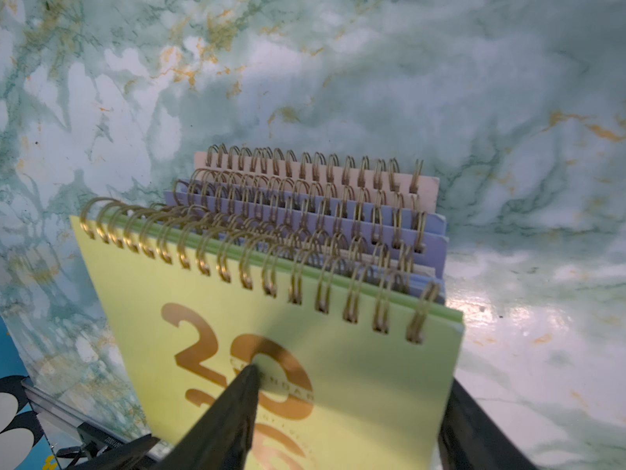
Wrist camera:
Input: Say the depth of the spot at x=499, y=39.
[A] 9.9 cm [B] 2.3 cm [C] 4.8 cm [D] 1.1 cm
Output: [A]
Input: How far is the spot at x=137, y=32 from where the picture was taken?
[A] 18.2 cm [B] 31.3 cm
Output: [A]
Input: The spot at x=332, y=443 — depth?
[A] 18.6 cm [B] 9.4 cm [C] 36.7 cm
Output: [B]
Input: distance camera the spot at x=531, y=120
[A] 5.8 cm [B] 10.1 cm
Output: [B]
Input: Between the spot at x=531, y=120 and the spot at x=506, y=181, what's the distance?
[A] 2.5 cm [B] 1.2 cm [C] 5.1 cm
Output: [A]
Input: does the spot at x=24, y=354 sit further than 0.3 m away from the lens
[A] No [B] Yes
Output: [B]
